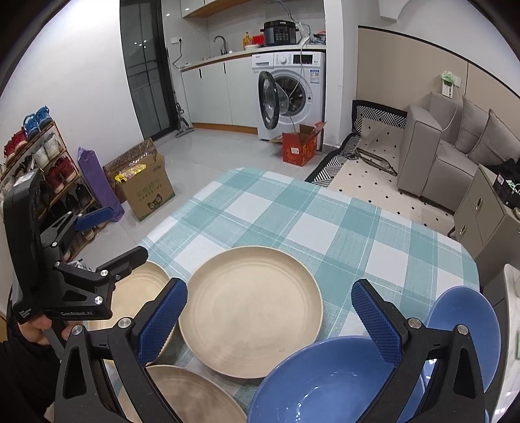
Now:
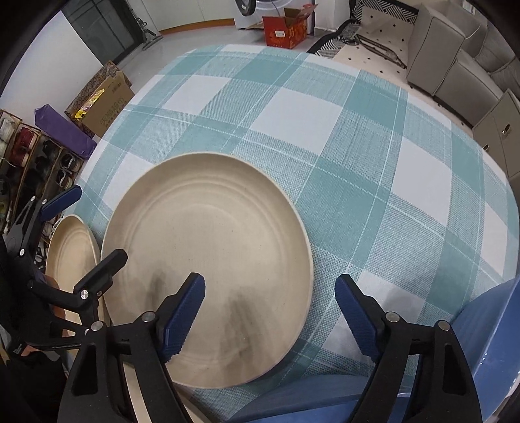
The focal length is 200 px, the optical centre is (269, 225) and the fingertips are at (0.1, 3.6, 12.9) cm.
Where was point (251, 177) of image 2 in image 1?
[290, 263]
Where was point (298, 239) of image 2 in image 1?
[316, 296]
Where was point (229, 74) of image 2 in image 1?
[270, 197]
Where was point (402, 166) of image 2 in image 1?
[373, 257]
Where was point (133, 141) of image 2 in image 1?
[203, 228]
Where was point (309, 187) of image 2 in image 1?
[319, 271]
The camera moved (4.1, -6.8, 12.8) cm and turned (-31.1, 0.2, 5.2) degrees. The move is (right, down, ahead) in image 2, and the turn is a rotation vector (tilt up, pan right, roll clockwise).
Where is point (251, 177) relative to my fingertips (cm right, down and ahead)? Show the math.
In image 1: (290, 263)
Lens distortion: small
Corrected for the turn = (290, 263) rotated by (31.1, -0.2, -5.2) degrees = (289, 149)
Parallax in x = 289 − 251 = 38 px
Pixels from centre = 289 − 269 = 20 px
Depth = (focal length × move right − pixels from centre × move ahead) ÷ parallax = (200 × 4.1 − 20 × 12.8) ÷ 38 = (820 − 256) ÷ 38 = 564 ÷ 38 = 14.8 cm
Right of the camera = (x − centre x) × depth ÷ focal length = (251 − 269) × 14.8 ÷ 200 = -1.3 cm
Down from the camera = (y − centre y) × depth ÷ focal length = (177 − 225) × 14.8 ÷ 200 = -3.6 cm
From the fingertips = (right, down, depth) − fingertips = (-1.3, -3.6, 14.8) − (0.1, 3.6, 12.9) = (-1.4, -7.2, 1.9) cm
If I closed now, would that point be between the fingertips? no
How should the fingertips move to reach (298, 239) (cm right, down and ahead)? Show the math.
In image 1: (316, 296)
Lens distortion: too large to triangulate
Depth by eye ≈ 13.3 cm
Right of the camera = (x − centre x) × depth ÷ focal length = (298 − 269) × 13.3 ÷ 200 = 1.9 cm
Down from the camera = (y − centre y) × depth ÷ focal length = (239 − 225) × 13.3 ÷ 200 = 0.9 cm
From the fingertips = (right, down, depth) − fingertips = (1.9, 0.9, 13.3) − (0.1, 3.6, 12.9) = (1.8, -2.7, 0.4) cm
If I closed now, would that point be between the fingertips? no
